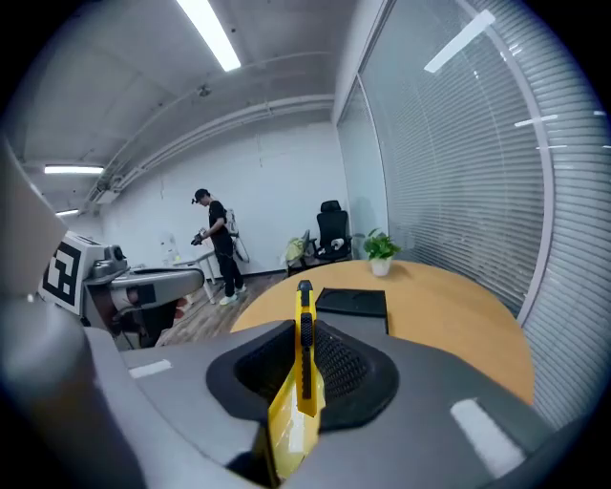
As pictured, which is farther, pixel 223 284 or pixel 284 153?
pixel 223 284

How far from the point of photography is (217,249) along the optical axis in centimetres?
188.5

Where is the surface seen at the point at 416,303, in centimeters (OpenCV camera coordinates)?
(38.5, 19.8, 41.7)

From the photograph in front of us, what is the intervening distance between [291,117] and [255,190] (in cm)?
149.6

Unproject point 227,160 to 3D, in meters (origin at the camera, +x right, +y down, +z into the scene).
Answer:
(-1.462, -1.589, 2.256)

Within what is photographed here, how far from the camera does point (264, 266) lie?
2747 mm

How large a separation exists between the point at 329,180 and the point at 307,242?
112.7 centimetres

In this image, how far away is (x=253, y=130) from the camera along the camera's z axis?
2.13m

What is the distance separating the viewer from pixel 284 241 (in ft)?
8.60

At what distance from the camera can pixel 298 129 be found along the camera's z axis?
2.14m

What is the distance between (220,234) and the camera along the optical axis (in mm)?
1854

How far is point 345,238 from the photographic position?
2.29 meters

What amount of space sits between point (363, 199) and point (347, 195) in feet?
2.19

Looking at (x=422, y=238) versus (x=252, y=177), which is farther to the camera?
(x=252, y=177)

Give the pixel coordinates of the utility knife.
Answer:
(305,344)

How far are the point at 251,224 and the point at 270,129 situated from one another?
1.79 m

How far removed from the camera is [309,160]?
7.449 ft

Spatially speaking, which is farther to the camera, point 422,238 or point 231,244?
point 231,244
